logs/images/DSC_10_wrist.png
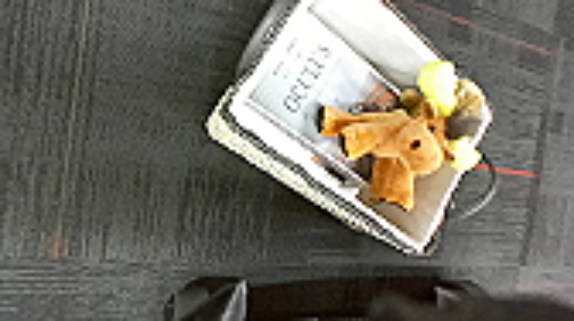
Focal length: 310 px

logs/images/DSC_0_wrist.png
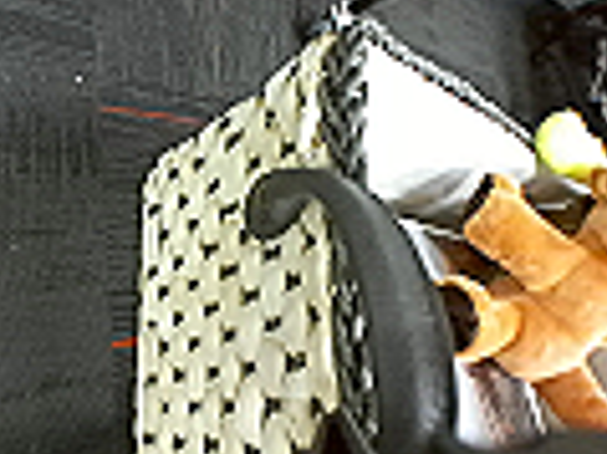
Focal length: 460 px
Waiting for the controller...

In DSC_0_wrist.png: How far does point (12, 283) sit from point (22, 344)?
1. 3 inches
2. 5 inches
1
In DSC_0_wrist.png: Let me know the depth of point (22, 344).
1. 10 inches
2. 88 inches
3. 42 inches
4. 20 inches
4
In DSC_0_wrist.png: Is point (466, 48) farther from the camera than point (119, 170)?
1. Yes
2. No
1
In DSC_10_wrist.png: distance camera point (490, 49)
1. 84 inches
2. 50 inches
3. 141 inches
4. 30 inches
4
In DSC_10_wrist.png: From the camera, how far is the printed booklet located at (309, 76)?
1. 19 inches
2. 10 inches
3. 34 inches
1
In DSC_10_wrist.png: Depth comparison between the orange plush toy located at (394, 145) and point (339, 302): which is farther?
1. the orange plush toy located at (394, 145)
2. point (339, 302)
2
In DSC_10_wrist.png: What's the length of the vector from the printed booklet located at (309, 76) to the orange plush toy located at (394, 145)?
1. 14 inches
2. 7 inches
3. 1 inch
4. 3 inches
2
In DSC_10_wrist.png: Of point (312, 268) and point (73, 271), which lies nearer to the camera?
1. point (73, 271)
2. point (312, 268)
1
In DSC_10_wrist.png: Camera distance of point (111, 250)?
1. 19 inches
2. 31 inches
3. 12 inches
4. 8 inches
1
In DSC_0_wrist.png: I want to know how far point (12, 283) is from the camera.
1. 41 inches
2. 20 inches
2
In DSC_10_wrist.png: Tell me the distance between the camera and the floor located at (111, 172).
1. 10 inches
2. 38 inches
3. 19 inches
3
